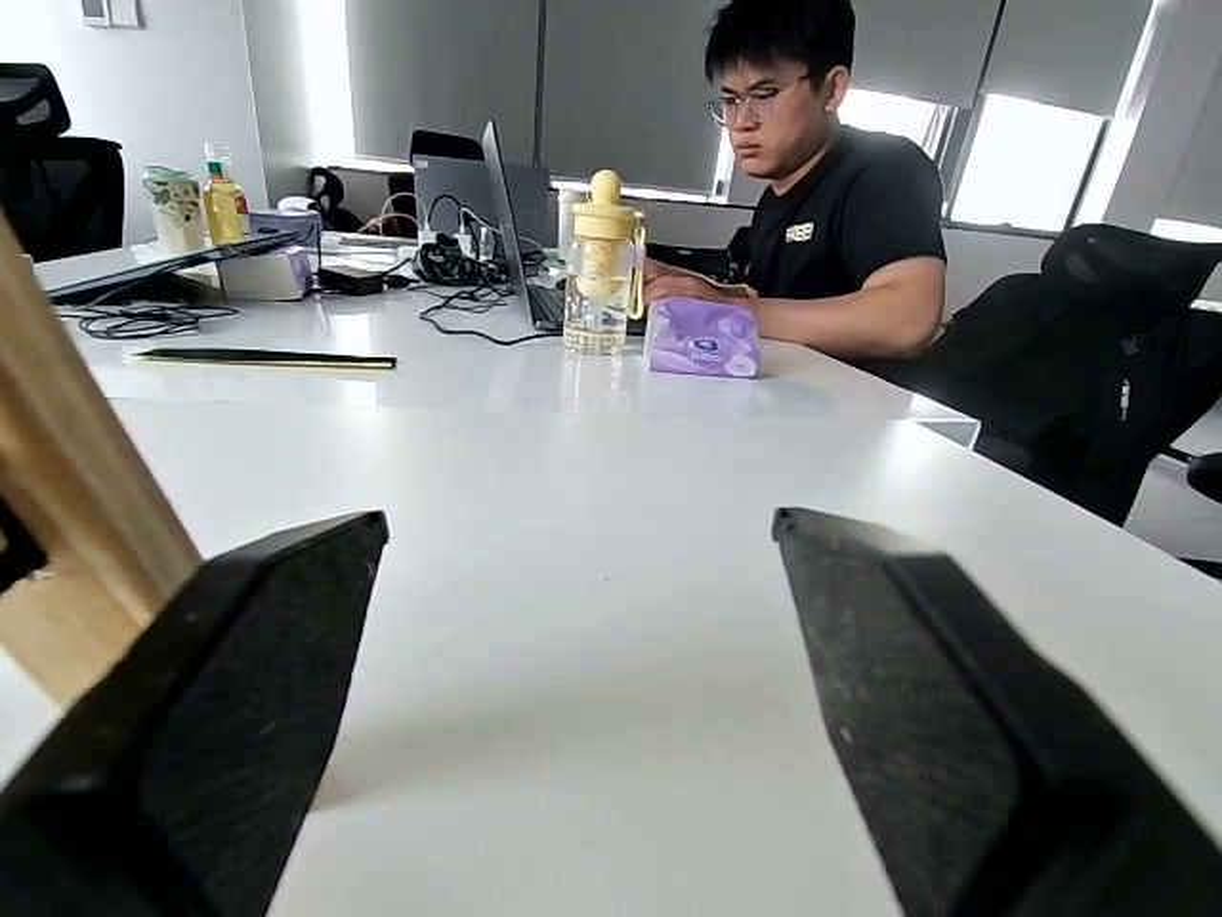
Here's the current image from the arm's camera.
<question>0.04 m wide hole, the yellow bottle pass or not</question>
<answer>no</answer>
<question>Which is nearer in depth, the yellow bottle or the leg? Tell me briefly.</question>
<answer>Pretty sure it's the leg.</answer>
